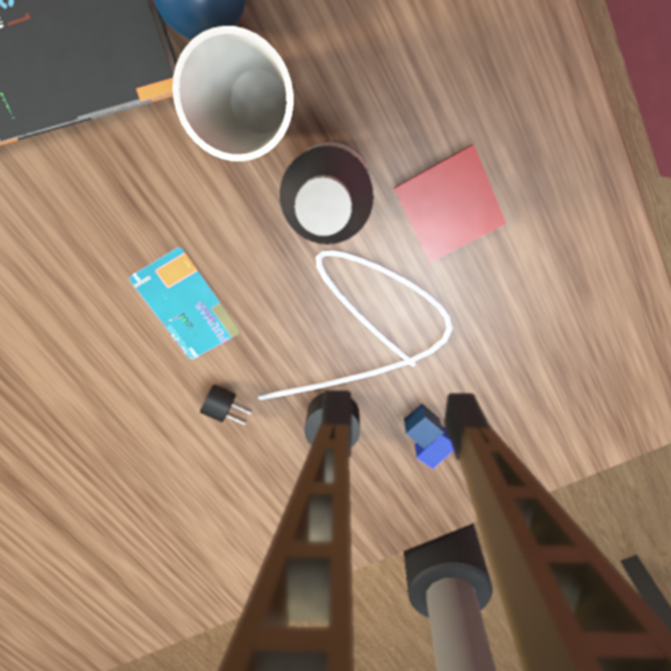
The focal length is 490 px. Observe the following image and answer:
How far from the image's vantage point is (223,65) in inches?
12.12

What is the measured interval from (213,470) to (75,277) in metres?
0.218

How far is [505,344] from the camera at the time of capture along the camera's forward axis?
1.373 feet

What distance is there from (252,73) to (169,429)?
31.3cm

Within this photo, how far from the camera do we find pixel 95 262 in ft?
1.321

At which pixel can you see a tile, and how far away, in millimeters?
(450, 204), 368 millimeters

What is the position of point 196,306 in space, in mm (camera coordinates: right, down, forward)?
(-117, -24, 414)

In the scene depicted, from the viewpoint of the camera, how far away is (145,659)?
1646 millimetres

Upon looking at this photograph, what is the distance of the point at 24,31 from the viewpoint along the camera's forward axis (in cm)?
32.1

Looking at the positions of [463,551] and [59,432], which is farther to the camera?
[463,551]

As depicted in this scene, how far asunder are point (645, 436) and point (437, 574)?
0.245 metres

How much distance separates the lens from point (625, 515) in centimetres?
132.9

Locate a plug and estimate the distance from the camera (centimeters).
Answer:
(221, 405), 42.6 centimeters

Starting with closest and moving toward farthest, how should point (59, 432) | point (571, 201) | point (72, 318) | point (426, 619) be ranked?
point (571, 201), point (72, 318), point (59, 432), point (426, 619)

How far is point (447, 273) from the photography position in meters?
0.396

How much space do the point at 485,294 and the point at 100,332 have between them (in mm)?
329

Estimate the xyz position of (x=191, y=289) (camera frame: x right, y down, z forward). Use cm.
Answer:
(-11.9, -3.8, 40.8)

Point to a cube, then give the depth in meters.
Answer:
[422, 426], 0.427 meters

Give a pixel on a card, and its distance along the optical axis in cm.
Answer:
(184, 302), 41.3 cm

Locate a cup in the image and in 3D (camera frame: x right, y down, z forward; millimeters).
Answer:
(232, 93), at (-72, -168, 346)

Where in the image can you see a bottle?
(326, 193)

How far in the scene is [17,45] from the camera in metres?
0.324

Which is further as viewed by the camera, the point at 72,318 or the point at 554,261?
the point at 72,318
